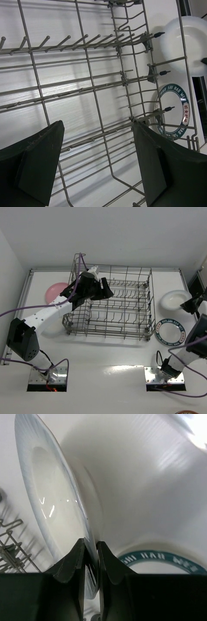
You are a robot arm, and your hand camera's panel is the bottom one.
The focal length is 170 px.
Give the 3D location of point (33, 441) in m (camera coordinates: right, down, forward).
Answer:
(-0.067, -0.073, 0.160)

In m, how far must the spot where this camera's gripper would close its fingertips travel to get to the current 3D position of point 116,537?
0.112

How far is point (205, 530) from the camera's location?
0.659ft

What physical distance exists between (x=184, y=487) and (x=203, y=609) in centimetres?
18.9

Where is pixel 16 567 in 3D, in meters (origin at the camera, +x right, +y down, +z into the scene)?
(-0.146, 0.084, 0.274)

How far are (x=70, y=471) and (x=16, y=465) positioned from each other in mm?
246

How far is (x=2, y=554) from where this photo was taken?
267 mm

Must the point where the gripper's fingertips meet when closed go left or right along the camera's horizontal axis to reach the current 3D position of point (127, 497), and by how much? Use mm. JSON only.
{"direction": "right", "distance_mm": 44}

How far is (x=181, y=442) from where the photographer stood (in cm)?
18.6

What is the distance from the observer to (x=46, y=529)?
0.765 ft

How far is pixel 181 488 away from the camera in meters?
0.198

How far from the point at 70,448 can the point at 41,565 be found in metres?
0.256

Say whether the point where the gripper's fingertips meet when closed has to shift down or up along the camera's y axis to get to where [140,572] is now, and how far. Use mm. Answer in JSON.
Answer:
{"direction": "down", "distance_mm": 58}

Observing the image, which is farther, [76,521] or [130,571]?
[76,521]

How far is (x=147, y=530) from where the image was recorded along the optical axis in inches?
9.10

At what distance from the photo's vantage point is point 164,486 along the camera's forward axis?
0.205 metres

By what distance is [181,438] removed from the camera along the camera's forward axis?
184 mm

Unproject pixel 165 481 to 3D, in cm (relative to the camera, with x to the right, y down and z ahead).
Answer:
(7.2, -4.2, 20.3)

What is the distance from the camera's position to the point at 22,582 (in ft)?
0.104

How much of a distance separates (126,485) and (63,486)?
3.23 inches

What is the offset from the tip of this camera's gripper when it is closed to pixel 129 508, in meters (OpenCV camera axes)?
(0.046, -0.035, 0.085)

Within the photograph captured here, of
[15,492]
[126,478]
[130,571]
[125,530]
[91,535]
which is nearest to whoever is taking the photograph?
[130,571]

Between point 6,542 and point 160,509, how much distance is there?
0.351m

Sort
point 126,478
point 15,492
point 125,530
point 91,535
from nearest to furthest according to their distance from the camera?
1. point 91,535
2. point 126,478
3. point 125,530
4. point 15,492

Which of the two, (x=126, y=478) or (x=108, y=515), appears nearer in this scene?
(x=126, y=478)

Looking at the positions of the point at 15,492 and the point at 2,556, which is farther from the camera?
the point at 15,492

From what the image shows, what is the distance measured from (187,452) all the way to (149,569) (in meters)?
0.157
